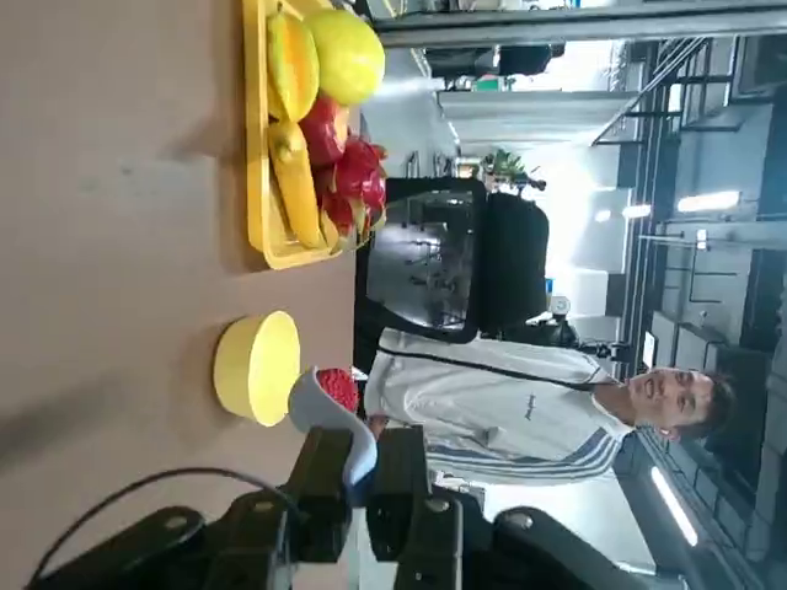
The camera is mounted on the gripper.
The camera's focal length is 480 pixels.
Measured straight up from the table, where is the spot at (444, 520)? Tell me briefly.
The spot at (444, 520) is 0.265 m above the table.

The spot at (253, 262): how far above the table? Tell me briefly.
The spot at (253, 262) is 0.000 m above the table.

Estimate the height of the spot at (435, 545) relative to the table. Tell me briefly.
The spot at (435, 545) is 0.265 m above the table.

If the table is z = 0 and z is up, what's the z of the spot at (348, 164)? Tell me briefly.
Relative to the table, the height of the spot at (348, 164) is 0.071 m.

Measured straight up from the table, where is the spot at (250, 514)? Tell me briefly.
Measured up from the table, the spot at (250, 514) is at 0.226 m.

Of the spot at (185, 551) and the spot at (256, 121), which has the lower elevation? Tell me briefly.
Of the spot at (185, 551) and the spot at (256, 121), the spot at (256, 121) is lower.

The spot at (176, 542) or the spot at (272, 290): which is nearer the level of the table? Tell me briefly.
The one that's lower is the spot at (272, 290).

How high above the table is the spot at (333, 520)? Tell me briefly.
The spot at (333, 520) is 0.239 m above the table.

